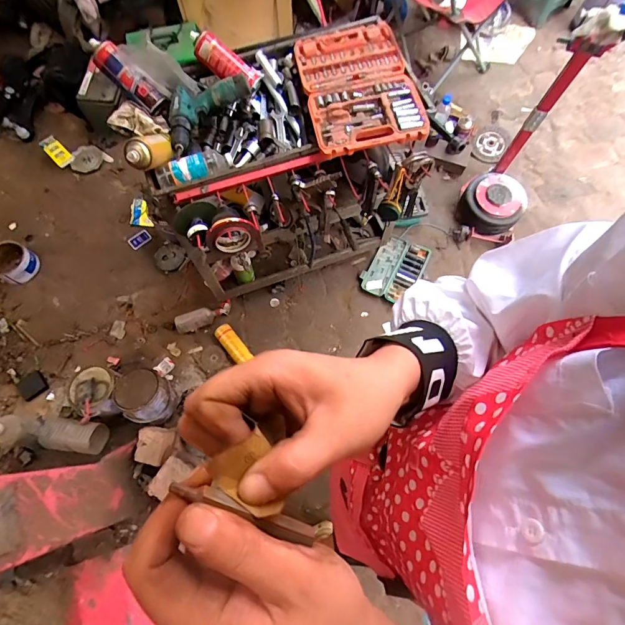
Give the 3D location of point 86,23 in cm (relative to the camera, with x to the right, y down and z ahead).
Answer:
(-92.2, -117.8, 157.2)

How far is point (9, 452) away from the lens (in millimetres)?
1334

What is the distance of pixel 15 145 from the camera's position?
165.2 cm

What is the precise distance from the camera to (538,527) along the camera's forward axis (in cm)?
21.5

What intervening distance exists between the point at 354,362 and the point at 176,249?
148.8cm

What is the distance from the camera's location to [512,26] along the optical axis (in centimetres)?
169.9

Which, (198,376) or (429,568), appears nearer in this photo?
(429,568)

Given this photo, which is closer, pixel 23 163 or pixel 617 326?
pixel 617 326

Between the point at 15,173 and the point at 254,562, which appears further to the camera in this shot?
the point at 15,173

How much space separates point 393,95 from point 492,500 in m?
0.880

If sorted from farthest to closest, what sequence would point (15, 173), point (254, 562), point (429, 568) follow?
point (15, 173), point (429, 568), point (254, 562)

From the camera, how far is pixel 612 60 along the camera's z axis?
1.872 metres

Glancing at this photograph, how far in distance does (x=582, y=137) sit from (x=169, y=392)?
6.879 feet

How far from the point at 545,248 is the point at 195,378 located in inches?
52.57

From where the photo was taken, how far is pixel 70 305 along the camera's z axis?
1.526 meters

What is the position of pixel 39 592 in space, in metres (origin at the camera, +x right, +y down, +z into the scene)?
(-0.874, 0.896, 1.235)

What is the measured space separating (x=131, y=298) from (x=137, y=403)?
0.490 meters

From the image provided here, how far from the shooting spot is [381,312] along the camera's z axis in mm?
1536

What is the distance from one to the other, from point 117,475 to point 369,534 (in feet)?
3.302

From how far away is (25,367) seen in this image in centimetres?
144.5

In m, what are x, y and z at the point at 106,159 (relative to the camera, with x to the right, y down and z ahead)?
(-0.915, -0.677, 1.709)

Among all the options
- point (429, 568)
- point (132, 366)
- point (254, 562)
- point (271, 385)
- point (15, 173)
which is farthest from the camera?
point (15, 173)

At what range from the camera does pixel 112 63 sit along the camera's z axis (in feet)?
2.790
